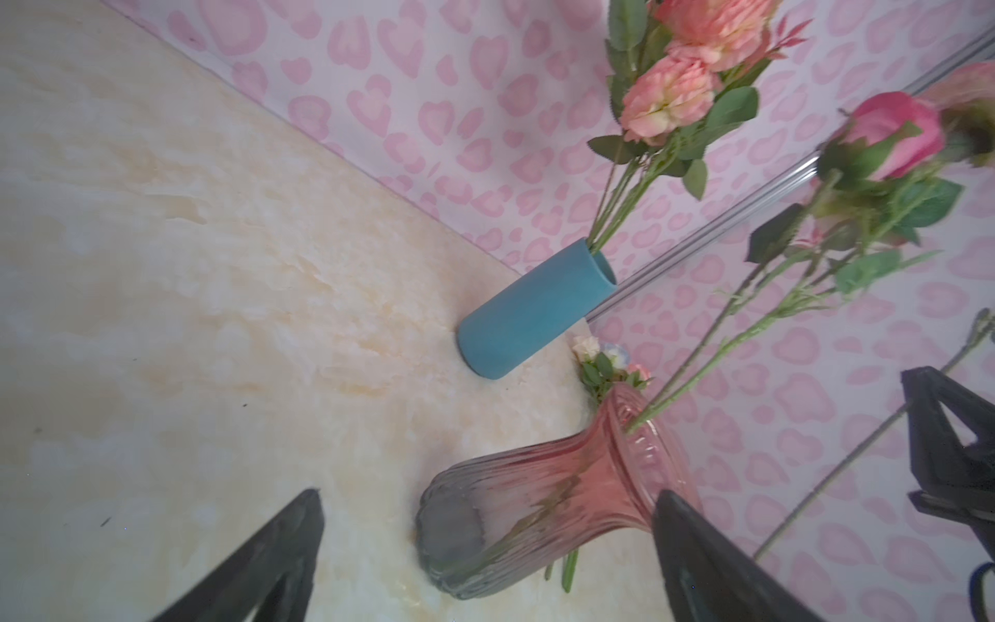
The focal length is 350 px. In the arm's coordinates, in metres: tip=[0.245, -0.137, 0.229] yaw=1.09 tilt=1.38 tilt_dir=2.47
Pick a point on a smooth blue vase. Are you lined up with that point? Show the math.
Smooth blue vase: pixel (554, 294)
Where the gripper would land if lowered straight down: below the picture
Error right in the picture ≈ 0.177 m
Error up in the picture ≈ 0.283 m
Picture right, in the arm's axes = (cos(yaw), sin(yaw)) = (cos(1.09), sin(1.09)) = (0.462, 0.887)
Picture up, in the arm's axes = (-sin(yaw), cos(yaw)) = (-0.887, 0.462)
Move = error right × picture right + error up × picture up = 0.177 × (0.462, 0.887) + 0.283 × (-0.887, 0.462) = (-0.169, 0.288) m
Target = tip + move = (0.245, -0.137) + (-0.169, 0.288) = (0.076, 0.151) m
Length of the move = √((-0.169)² + 0.288²) = 0.334 m
Lined up (within 0.02 m)? 0.334 ≥ 0.02, so no
